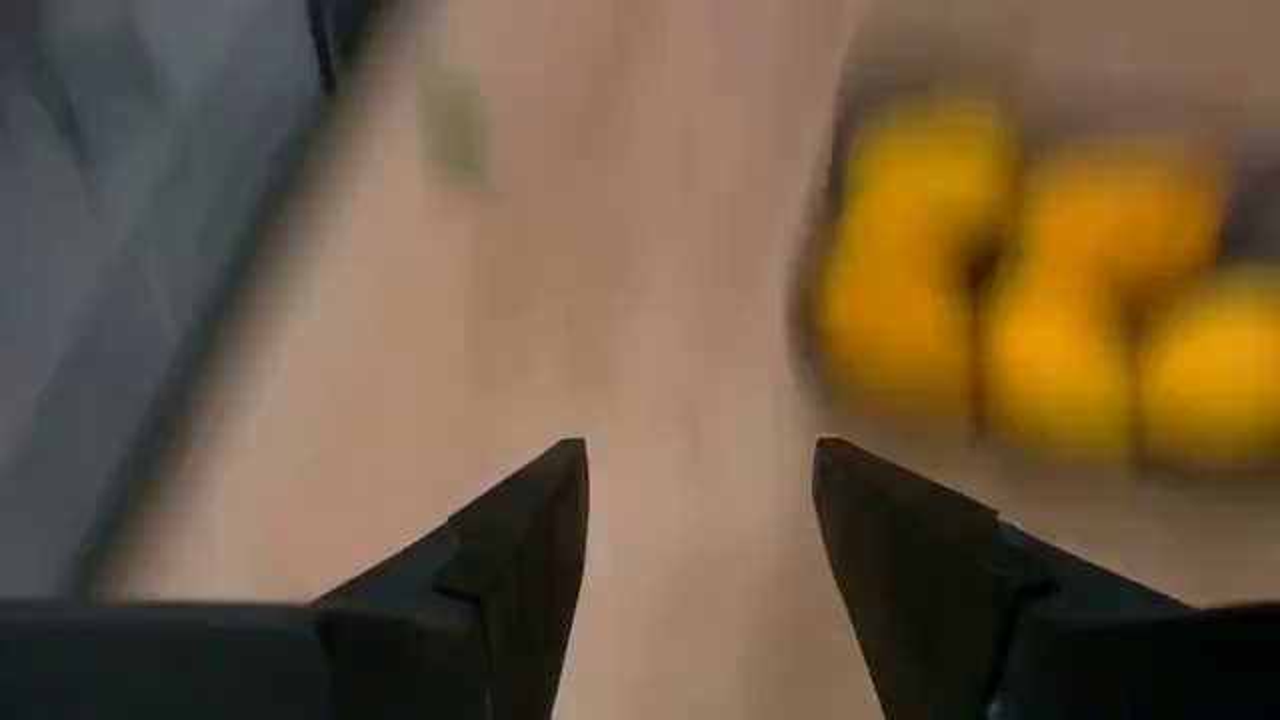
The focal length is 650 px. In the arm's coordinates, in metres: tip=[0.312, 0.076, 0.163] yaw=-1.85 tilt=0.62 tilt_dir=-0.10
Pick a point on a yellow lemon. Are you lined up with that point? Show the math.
Yellow lemon: at (1211, 349)
Where the gripper would land, going straight down: (722, 517)
Gap right in the picture ≈ 0.169 m
Gap up in the picture ≈ 0.054 m
Picture right, in the arm's axes = (cos(yaw), sin(yaw)) = (cos(-1.85), sin(-1.85)) = (-0.276, -0.961)
Picture up, in the arm's axes = (-sin(yaw), cos(yaw)) = (0.961, -0.276)
Move = gap right · picture right + gap up · picture up = 0.169 · (-0.276, -0.961) + 0.054 · (0.961, -0.276) = (0.005, -0.177) m
New position = tip + move = (0.312, 0.076) + (0.005, -0.177) = (0.317, -0.101) m
Length of the move = √(0.005² + (-0.177)²) = 0.177 m
Lined up (within 0.02 m)? 0.177 ≥ 0.02, so no
